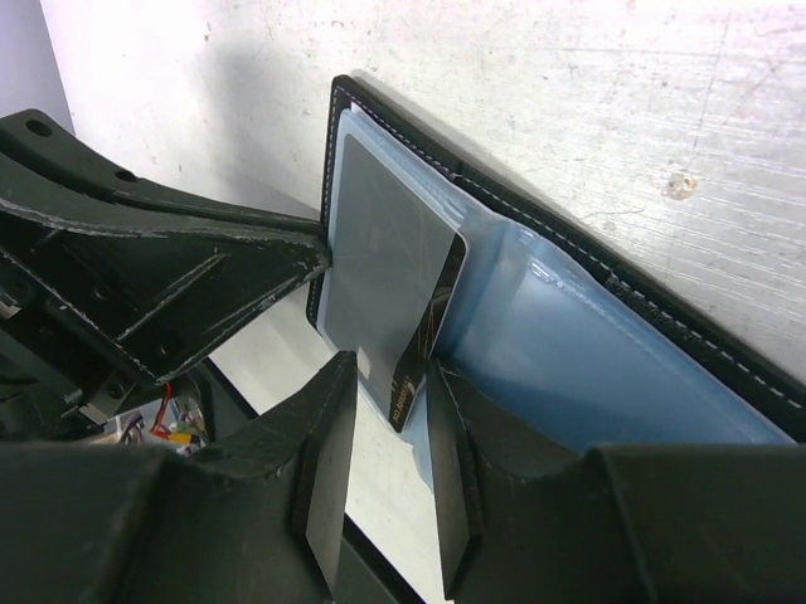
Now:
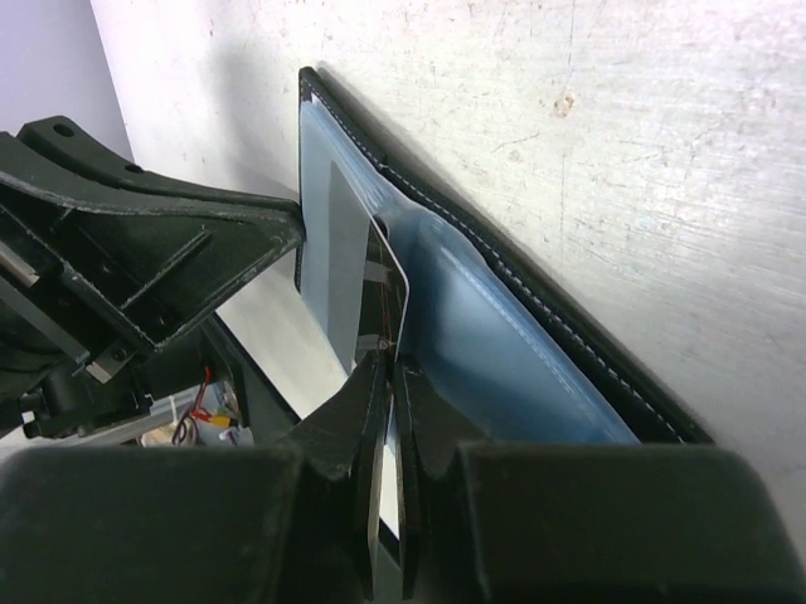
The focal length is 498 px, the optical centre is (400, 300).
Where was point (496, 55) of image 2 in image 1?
[599, 123]
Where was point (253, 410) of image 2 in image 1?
[221, 429]
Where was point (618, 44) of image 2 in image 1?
[762, 138]
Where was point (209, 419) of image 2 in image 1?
[169, 436]
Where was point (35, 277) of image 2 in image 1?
[16, 308]
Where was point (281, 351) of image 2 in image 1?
[267, 375]
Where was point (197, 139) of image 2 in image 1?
[173, 144]
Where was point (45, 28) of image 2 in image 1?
out of view
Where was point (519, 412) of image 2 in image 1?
hidden
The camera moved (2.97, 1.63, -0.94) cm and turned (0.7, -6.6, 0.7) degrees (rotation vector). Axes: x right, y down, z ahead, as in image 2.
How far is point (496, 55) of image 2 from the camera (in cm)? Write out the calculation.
Same point in image 1: (599, 123)
Lens distortion: small
Without the rotation = (599, 123) rotated by (-0.7, 6.6, -0.7) degrees = (666, 117)
Disparity in x = 666 - 496 = 170 px
Pixels from centre = 666 - 400 = 266 px
Depth = (focal length * move right - pixels from centre * move ahead) / disparity = (498 * 2.97 - 266 * (-0.94)) / 170 = (1479.06 - (-250.04)) / 170 = 1729.1 / 170 = 10.2 cm
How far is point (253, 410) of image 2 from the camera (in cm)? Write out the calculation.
Same point in image 1: (221, 429)
Lens distortion: small
Without the rotation = (221, 429) rotated by (-0.7, 6.6, -0.7) degrees = (285, 433)
Disparity in x = 285 - 253 = 32 px
Pixels from centre = 285 - 400 = -115 px
Depth = (focal length * move right - pixels from centre * move ahead) / disparity = (498 * 2.97 - (-115) * (-0.94)) / 32 = (1479.06 - 108.1) / 32 = 1370.96 / 32 = 42.8 cm
